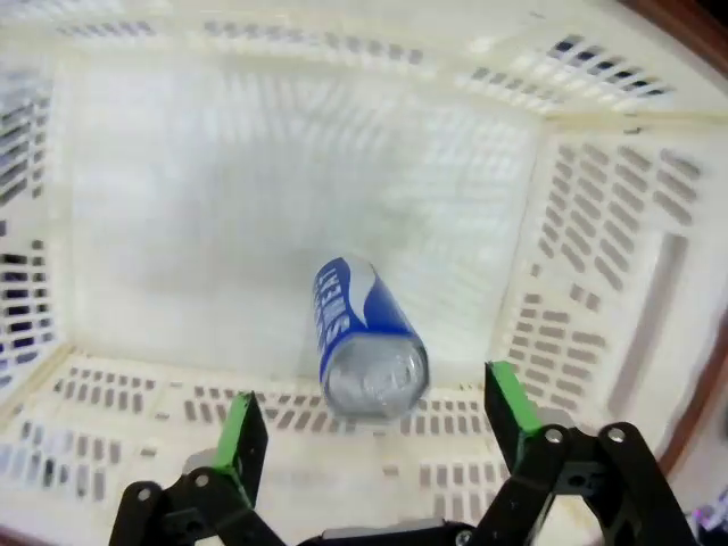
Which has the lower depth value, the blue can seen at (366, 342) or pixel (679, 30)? pixel (679, 30)
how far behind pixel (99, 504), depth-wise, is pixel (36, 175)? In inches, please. 1.9 inches
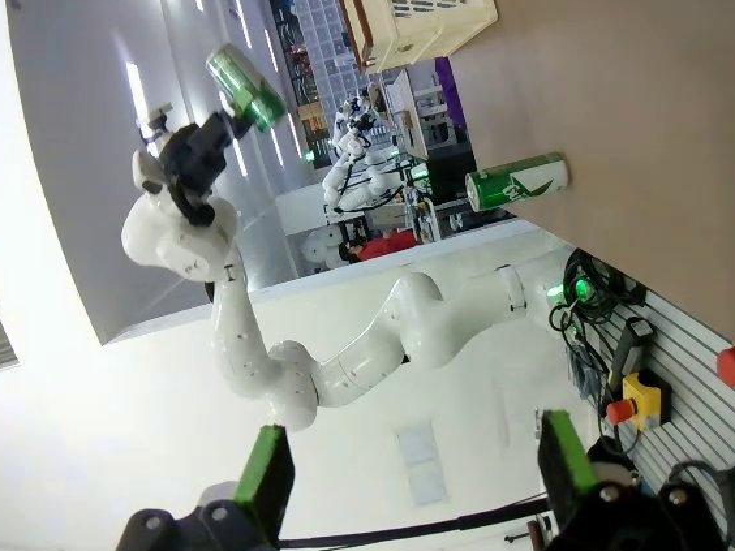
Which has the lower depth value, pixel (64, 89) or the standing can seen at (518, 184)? the standing can seen at (518, 184)
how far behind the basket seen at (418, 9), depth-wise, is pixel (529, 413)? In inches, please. 54.5 inches
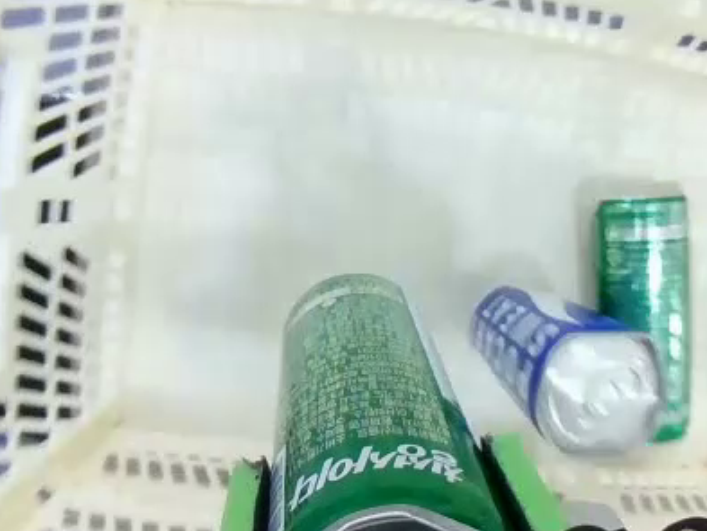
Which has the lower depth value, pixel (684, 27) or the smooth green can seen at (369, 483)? the smooth green can seen at (369, 483)
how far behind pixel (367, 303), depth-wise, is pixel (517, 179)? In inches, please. 5.1 inches
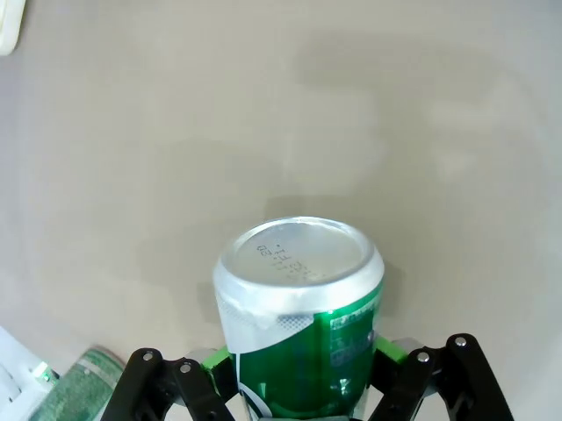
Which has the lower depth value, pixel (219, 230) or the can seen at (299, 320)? the can seen at (299, 320)
